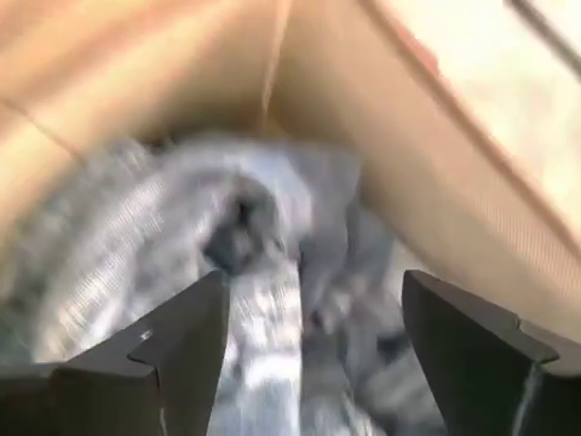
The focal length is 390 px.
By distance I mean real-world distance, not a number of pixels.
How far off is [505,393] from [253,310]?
11.5 cm

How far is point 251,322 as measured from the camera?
6.54 inches

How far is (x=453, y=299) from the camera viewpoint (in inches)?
3.32

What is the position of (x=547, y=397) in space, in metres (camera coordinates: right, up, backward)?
(0.037, -0.026, -0.057)

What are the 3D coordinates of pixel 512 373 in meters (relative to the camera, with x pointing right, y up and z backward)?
(0.036, -0.025, -0.064)

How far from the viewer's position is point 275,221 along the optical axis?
0.181 meters

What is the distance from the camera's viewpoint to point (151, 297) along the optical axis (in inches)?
6.51

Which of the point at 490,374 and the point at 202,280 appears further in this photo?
the point at 202,280

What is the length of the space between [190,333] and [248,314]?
0.319ft

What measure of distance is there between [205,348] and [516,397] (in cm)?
5.7

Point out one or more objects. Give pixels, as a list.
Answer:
- striped shirt [195,242]

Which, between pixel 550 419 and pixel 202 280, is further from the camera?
pixel 202 280

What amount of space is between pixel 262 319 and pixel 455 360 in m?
0.100

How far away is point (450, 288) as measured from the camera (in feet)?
0.302

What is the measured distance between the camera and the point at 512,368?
0.209 feet

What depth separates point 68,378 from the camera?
38 mm

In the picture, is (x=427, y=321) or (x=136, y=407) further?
(x=427, y=321)

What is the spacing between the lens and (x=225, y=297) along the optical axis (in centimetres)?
9.7
